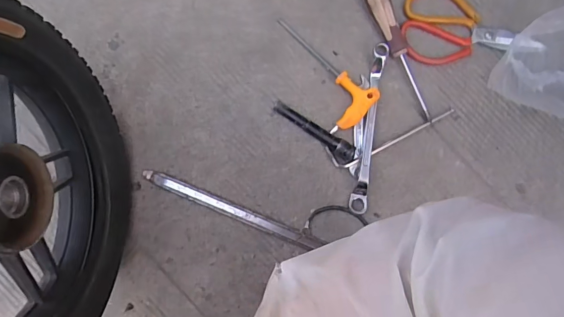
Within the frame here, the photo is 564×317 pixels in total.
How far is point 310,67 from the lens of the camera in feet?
1.764

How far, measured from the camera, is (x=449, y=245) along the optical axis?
206 millimetres

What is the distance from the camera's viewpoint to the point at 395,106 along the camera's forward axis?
0.539 m

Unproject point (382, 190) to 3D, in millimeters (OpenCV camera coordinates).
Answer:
(136, 44, 535)

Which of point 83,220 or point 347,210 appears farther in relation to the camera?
point 347,210

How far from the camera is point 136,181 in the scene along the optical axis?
51.6cm

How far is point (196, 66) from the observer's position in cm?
52.9

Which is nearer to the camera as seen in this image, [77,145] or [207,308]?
[77,145]

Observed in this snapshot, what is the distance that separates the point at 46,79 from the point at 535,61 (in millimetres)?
613

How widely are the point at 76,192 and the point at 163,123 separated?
0.135 metres

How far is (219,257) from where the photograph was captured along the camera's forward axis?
52.1 centimetres

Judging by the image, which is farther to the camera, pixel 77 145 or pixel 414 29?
pixel 414 29

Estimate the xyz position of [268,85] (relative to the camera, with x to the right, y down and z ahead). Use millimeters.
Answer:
(-18, -99, 535)

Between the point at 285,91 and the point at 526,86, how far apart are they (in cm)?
32.8

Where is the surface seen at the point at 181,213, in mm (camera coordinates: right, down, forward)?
(-132, 72, 515)

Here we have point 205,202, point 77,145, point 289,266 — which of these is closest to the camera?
point 289,266

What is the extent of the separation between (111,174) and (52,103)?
101 millimetres

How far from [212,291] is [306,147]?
0.754 ft

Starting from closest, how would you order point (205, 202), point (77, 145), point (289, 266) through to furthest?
1. point (289, 266)
2. point (77, 145)
3. point (205, 202)

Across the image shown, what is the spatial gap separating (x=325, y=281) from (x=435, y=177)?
0.348m

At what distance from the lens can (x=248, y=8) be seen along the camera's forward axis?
53.9 cm

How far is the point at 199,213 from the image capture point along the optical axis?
0.519 m

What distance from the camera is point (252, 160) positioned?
0.528 meters
